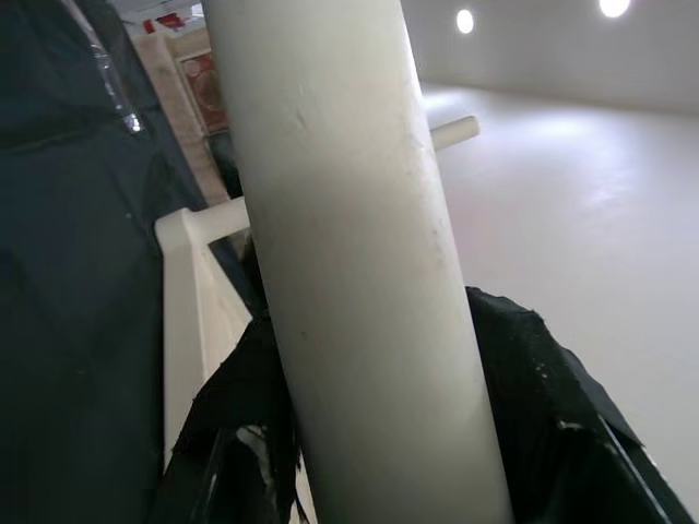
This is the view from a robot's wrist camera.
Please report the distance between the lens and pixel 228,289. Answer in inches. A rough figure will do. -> 23
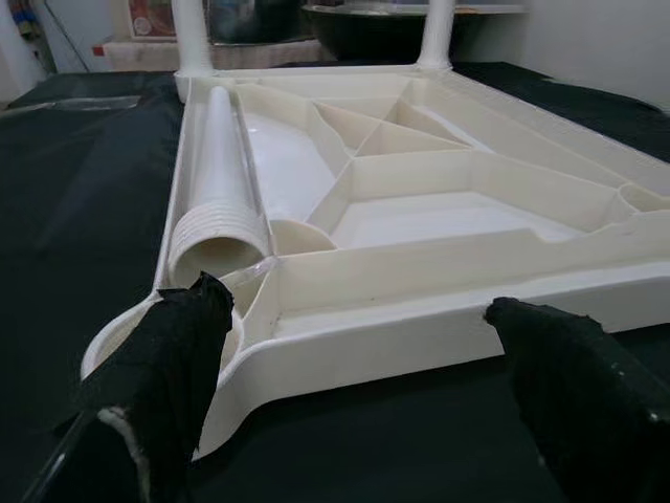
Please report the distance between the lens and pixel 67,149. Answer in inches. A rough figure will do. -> 17
